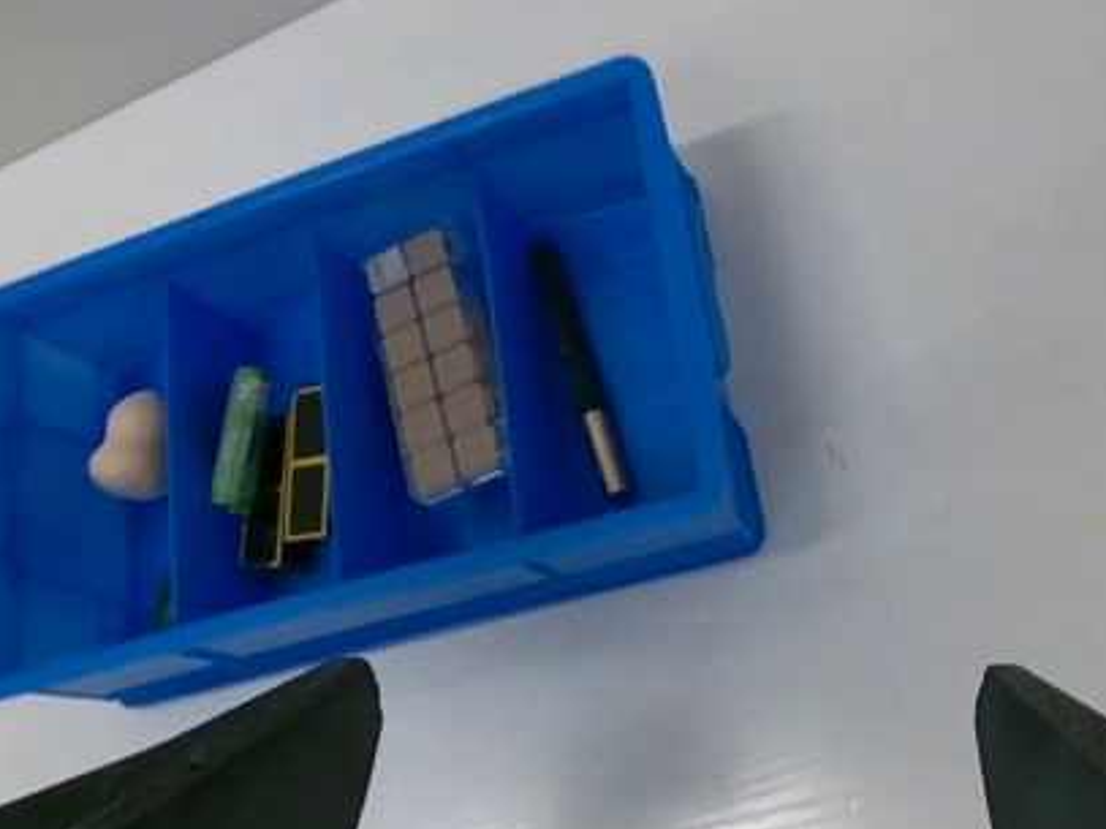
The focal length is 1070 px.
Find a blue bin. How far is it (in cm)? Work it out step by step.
Position in the image: (251, 278)
Endpoints: (269, 189), (381, 640)
Apparent span = √((381 - 269)² + (640 - 189)²) = 465 px
Physical span ≈ 20.3 cm
Depth = focal length · physical span / apparent span = 1070 · 20.3 / 465 = 46.7 cm
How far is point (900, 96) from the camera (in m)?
0.482
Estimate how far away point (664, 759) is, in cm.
44.4
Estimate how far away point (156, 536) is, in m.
0.538
